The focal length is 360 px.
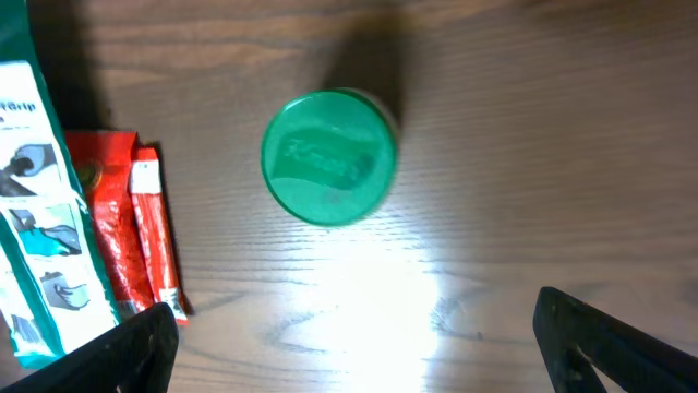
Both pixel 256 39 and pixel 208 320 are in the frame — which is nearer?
pixel 256 39

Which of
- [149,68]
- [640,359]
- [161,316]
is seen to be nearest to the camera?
[640,359]

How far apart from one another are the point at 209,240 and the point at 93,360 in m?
0.231

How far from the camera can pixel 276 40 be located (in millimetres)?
236

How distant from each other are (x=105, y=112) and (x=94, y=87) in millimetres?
19

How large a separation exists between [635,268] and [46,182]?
0.412 meters

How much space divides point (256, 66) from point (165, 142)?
0.314 feet

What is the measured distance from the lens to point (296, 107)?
163 millimetres

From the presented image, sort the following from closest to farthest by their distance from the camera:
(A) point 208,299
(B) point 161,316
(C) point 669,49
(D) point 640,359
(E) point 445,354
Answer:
(D) point 640,359 → (B) point 161,316 → (C) point 669,49 → (E) point 445,354 → (A) point 208,299

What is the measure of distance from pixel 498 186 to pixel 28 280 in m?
0.365

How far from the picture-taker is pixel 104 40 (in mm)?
255

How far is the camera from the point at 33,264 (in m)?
0.270

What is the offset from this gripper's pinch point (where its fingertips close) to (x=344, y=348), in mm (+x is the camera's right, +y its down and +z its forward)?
(-1, 95, 203)

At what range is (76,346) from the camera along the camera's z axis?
0.295 metres

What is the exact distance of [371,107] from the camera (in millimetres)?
161

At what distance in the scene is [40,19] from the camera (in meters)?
0.258

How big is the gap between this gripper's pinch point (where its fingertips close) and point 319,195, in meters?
0.086

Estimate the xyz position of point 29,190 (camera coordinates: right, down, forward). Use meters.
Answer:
(-0.222, -0.003, 0.247)

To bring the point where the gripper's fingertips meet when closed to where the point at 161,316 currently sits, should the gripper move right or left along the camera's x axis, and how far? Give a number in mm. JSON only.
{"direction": "left", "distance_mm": 47}

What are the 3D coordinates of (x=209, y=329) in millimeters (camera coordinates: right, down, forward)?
(-122, 120, 315)

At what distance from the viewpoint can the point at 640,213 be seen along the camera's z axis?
0.750 feet

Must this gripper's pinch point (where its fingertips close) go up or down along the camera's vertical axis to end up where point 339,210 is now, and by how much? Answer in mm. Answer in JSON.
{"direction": "up", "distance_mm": 27}

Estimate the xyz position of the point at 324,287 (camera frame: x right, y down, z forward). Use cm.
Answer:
(-1.7, 7.4, 28.4)

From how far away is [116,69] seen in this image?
26.0 cm

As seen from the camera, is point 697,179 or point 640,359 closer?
point 640,359

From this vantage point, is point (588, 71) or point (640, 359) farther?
point (588, 71)

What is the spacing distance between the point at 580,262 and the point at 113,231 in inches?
13.55
